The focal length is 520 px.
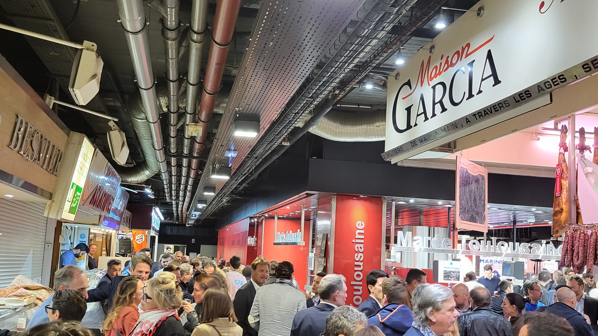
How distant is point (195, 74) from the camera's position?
5960mm

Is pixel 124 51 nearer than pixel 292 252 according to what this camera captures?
Yes

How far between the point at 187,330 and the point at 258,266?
142 cm

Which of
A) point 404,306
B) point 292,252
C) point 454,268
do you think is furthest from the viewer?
point 292,252

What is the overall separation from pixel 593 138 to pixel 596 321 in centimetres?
371

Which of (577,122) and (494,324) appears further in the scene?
(577,122)

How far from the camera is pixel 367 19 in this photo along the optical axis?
4453 mm

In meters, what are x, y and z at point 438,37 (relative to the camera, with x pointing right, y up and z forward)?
(1.13, 1.06, 4.38)

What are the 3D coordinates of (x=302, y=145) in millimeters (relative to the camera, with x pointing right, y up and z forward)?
(70, 456, 10915)

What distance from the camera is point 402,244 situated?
872 cm

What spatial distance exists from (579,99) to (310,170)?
644 cm

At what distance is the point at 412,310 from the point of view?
14.8 feet

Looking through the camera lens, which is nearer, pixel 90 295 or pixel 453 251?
pixel 90 295

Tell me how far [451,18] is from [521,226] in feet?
47.9

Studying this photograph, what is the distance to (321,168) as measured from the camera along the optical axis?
9938mm

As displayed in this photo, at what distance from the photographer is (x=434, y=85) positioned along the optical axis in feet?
13.9

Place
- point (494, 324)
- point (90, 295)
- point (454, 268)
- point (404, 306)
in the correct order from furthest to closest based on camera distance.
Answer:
point (454, 268) > point (90, 295) > point (494, 324) > point (404, 306)

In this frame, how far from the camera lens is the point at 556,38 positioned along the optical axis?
297 cm

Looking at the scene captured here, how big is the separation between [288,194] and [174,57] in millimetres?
6344

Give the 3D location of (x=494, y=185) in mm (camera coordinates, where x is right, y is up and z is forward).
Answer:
(3885, -355, 10610)

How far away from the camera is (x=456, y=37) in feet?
13.4

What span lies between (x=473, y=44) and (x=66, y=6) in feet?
15.5

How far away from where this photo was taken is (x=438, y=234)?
11.3 meters
